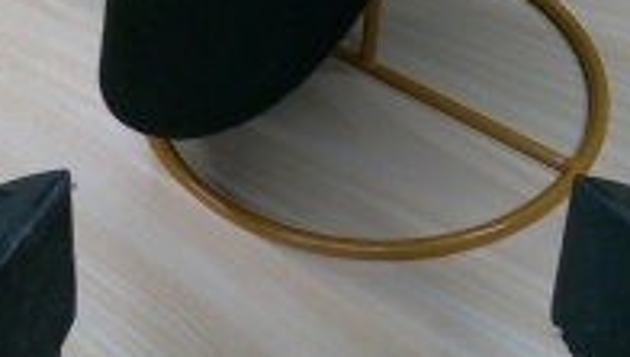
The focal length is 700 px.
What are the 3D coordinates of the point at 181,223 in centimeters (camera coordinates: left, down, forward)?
(4.0, 1.3, 20.5)

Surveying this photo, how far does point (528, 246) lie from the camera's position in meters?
0.206

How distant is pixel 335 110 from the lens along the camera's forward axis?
23.8cm

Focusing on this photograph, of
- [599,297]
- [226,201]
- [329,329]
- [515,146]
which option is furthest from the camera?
[515,146]

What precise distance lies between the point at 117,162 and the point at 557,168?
138mm

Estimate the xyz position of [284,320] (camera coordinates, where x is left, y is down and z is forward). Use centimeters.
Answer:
(0.9, 3.7, 18.6)

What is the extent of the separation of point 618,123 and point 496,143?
43 millimetres

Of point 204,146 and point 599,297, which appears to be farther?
point 204,146

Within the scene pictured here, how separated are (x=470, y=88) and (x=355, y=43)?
4.5 cm

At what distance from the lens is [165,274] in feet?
0.634

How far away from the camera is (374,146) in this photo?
22.8 centimetres

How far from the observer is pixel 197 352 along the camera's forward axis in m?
0.179

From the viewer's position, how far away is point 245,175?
21.8cm

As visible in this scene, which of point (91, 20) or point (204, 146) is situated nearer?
point (204, 146)

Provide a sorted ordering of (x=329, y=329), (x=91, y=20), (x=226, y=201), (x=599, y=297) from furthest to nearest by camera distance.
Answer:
(x=91, y=20) → (x=226, y=201) → (x=329, y=329) → (x=599, y=297)

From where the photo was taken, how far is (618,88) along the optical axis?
0.250 metres

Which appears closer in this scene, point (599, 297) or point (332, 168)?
point (599, 297)

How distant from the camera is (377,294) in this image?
0.634 feet

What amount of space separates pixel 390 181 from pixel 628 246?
0.130 m

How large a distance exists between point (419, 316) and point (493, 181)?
55 mm

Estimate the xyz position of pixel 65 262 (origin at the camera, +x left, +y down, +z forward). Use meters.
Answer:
(0.035, 0.012, 0.095)

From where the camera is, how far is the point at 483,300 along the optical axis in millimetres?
194

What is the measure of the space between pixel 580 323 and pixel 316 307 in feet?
0.320
